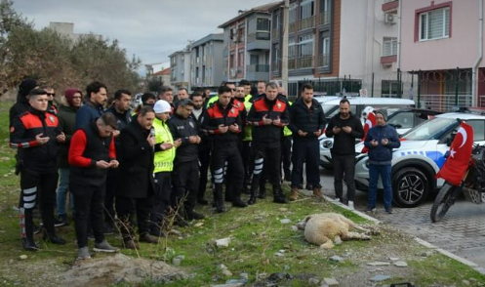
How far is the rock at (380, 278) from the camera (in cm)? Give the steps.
Edge pixels: (370, 278), (391, 277)
Physical size ≈ 22.5 cm
Size in pixels = √((391 − 370)² + (278 − 277)²) = 21 px
Focal length ≈ 530 px
Depth = focal length × physical size ÷ size in pixels = 530 × 22.5 ÷ 21 = 567.9 cm
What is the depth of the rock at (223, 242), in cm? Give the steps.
Edge pixels: (215, 243), (230, 239)
Physical size ≈ 21.0 cm
Size in pixels = √((230 − 215)² + (243 − 239)²) = 16 px
Depth = focal length × physical size ÷ size in pixels = 530 × 21.0 ÷ 16 = 695.6 cm
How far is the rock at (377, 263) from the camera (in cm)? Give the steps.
Edge pixels: (367, 263), (391, 263)
Physical size ≈ 27.3 cm
Size in pixels = 391 − 367 = 24 px
Depth = focal length × physical size ÷ size in pixels = 530 × 27.3 ÷ 24 = 602.9 cm
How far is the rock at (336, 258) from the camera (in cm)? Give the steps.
Edge pixels: (330, 257), (344, 260)
Physical size ≈ 16.9 cm
Size in pixels = √((344 − 330)² + (260 − 257)²) = 14 px
Depth = focal length × physical size ÷ size in pixels = 530 × 16.9 ÷ 14 = 639.8 cm
